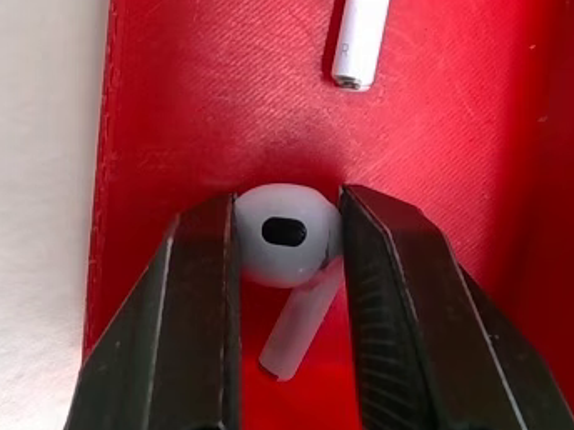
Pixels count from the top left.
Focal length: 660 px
Of the spot at column 448, row 174 and the earbud seen at column 282, row 235, the one farther from the camera is the spot at column 448, row 174.
The distance between the camera and the spot at column 201, row 27 comes out to 10.5 cm.
Between the spot at column 404, row 279 and the spot at column 291, row 130, the greater distance from the camera belongs to the spot at column 291, row 130.
From the camera's viewpoint, the closer of the spot at column 451, row 40 and the spot at column 531, row 389 is the spot at column 531, row 389.
Measured point to point, the earbud seen at column 282, row 235 and the spot at column 451, row 40 are 4.7 cm apart.
